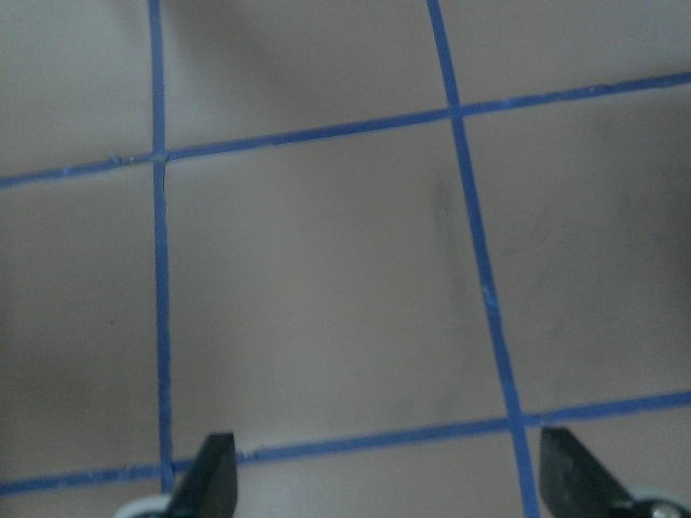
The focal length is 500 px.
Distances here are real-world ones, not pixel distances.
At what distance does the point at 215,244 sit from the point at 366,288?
0.402ft

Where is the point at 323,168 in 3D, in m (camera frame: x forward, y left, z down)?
(0.400, 0.019, -0.072)

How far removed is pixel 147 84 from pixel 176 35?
0.172 feet

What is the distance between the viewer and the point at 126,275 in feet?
1.276

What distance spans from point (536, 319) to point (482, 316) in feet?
0.126

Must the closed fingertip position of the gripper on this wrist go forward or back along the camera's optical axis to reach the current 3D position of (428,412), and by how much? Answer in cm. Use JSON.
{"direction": "forward", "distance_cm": 19.3}

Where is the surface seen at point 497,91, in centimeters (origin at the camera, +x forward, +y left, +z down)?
(40.6, -12.1, -13.6)

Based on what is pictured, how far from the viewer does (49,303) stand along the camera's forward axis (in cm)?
38.8

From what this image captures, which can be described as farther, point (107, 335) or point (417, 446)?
point (107, 335)

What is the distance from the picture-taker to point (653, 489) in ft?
1.093

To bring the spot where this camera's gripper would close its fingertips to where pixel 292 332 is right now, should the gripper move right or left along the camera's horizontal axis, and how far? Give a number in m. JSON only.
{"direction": "left", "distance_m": 0.053}

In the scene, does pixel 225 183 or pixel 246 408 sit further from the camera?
pixel 225 183

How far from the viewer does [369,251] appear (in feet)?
1.252

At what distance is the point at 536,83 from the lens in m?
0.406

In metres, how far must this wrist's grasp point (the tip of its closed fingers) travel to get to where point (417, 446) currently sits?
0.205

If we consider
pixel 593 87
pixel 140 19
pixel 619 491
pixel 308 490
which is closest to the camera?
pixel 619 491

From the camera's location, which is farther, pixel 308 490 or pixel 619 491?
pixel 308 490

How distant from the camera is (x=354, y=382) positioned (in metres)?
0.360

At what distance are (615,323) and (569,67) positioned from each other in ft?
0.683

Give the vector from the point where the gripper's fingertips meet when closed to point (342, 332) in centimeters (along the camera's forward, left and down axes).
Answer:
(20.9, 1.5, -0.3)

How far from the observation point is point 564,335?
1.178ft

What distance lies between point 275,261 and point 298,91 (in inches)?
5.75

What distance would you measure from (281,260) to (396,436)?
153 mm

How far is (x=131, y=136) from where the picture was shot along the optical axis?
16.41 inches

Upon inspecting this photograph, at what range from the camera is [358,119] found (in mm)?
408

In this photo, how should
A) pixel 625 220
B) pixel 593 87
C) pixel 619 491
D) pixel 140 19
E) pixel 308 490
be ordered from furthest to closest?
pixel 140 19
pixel 593 87
pixel 625 220
pixel 308 490
pixel 619 491

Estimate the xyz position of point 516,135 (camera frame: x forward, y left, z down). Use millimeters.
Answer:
(396, -133, -98)
